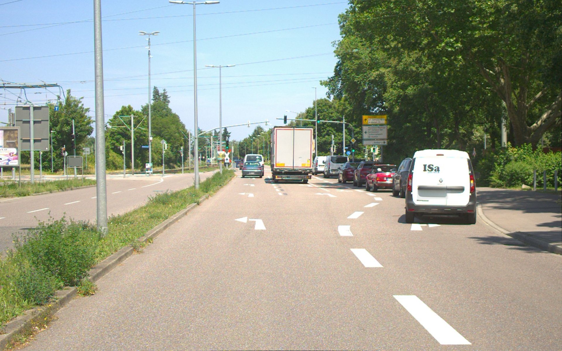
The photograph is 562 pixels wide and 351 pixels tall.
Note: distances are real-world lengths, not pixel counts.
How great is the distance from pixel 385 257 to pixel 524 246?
414 centimetres

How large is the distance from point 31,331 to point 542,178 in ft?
136

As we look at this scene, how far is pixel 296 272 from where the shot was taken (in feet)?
45.2

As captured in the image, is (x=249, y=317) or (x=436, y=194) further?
(x=436, y=194)

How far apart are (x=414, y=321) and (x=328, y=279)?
340 centimetres

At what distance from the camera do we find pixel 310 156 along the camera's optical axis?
6553 centimetres

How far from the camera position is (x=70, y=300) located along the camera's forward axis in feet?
33.7

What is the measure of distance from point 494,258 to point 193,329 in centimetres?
844

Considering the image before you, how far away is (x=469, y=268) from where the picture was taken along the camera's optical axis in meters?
14.8

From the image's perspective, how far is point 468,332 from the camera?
9.08 meters

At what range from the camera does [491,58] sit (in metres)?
51.5

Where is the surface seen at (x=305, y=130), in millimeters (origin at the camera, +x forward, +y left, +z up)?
(65324, -1695, 2688)

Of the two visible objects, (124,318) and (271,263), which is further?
(271,263)

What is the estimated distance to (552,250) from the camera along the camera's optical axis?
17795 mm

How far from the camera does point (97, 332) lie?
8.91m

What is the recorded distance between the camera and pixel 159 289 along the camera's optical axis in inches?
470

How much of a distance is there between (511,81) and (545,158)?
8.96 metres

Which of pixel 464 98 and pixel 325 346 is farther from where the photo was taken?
pixel 464 98

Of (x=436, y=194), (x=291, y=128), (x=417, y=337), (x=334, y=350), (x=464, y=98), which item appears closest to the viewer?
(x=334, y=350)

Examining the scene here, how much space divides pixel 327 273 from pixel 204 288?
2330 millimetres

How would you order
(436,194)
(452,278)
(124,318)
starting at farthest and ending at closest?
(436,194), (452,278), (124,318)

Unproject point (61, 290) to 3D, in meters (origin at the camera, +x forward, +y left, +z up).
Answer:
(9.88, 2.15, -1.16)

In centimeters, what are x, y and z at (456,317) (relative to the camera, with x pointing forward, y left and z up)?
(991, -176, -143)
